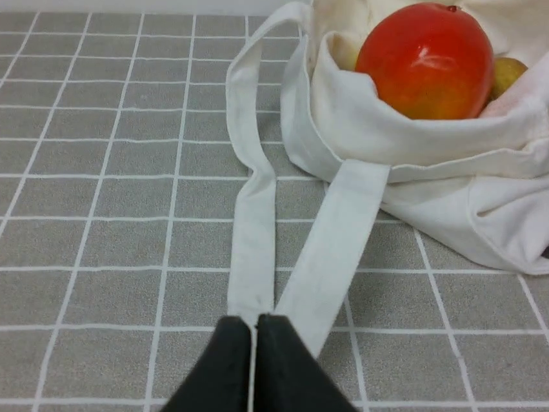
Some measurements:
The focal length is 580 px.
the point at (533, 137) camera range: 32 cm
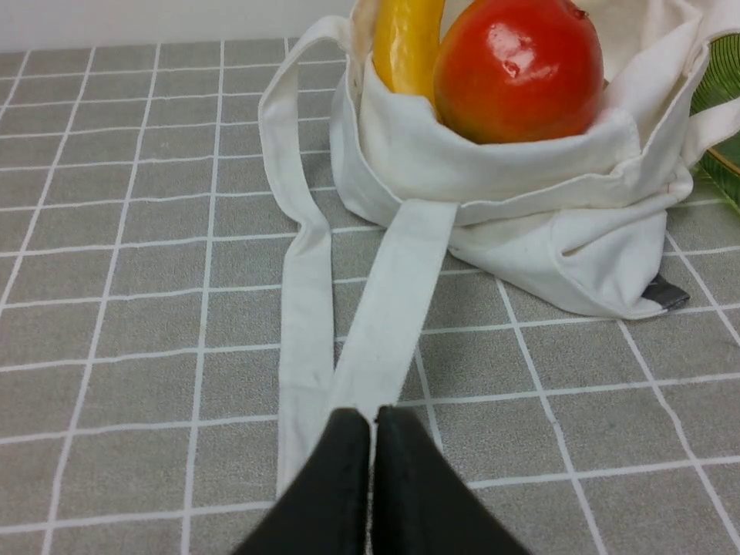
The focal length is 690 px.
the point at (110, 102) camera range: 48 cm
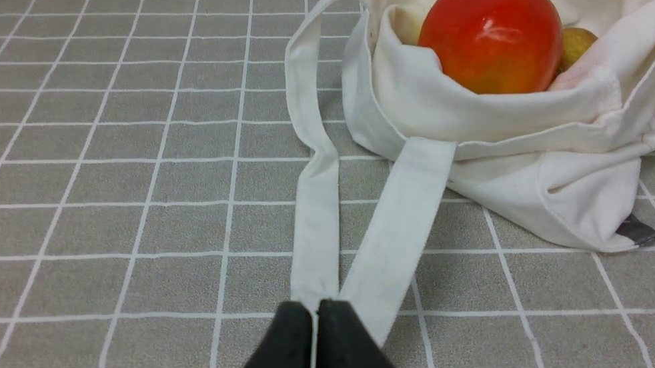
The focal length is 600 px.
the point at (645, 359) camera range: 28 cm
